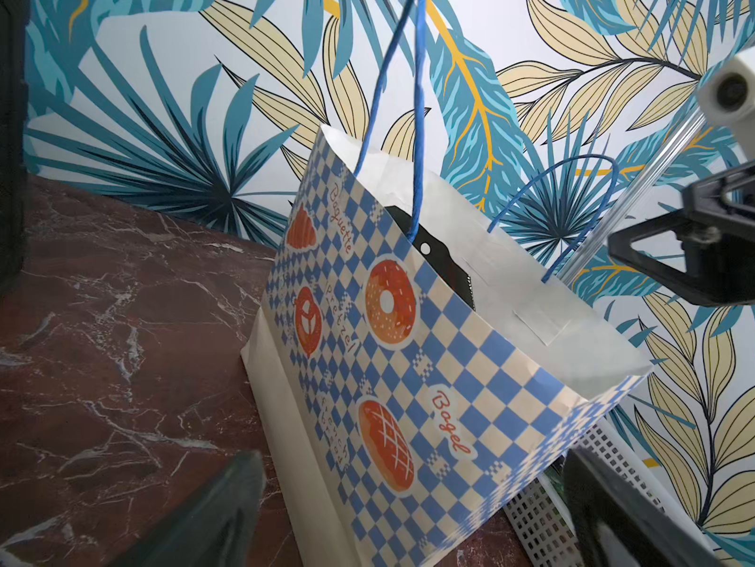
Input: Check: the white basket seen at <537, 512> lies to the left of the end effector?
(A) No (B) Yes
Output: A
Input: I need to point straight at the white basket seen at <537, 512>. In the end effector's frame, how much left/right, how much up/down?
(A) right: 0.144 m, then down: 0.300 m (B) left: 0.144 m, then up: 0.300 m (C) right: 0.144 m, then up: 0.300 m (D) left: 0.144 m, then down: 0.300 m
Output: A
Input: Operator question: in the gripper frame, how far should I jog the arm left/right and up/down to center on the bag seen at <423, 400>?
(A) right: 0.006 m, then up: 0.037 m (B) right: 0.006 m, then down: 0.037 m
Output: B
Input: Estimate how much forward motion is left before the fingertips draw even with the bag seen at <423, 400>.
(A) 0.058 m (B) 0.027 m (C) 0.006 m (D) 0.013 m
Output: A
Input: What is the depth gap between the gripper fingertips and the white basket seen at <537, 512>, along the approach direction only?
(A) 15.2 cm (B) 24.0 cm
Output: A
